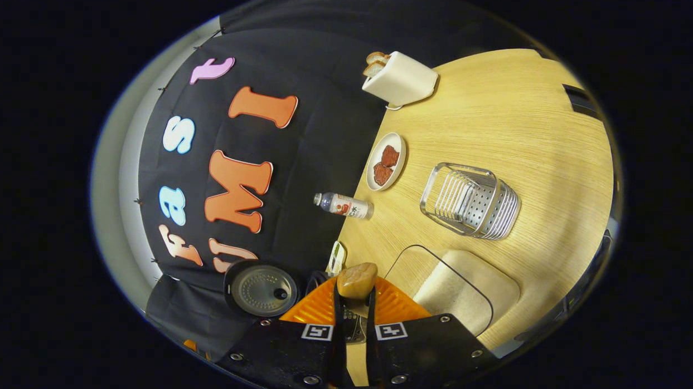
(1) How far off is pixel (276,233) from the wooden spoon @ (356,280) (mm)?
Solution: The distance is about 727 mm.
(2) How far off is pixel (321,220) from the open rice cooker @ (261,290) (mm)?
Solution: The distance is about 440 mm.
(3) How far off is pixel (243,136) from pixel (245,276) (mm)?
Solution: The distance is about 553 mm.
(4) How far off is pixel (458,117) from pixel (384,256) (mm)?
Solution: The distance is about 407 mm.
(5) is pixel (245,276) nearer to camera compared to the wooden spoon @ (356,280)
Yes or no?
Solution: no
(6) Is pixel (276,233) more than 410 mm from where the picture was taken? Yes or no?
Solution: yes
